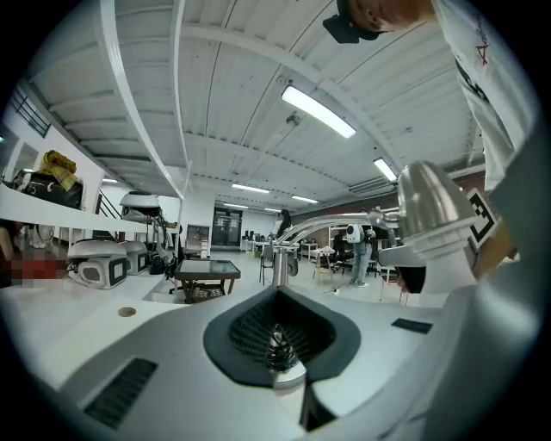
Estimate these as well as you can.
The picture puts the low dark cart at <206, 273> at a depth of 1.07 m.
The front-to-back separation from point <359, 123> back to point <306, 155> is 1.34 m.
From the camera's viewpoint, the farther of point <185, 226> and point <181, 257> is point <185, 226>.
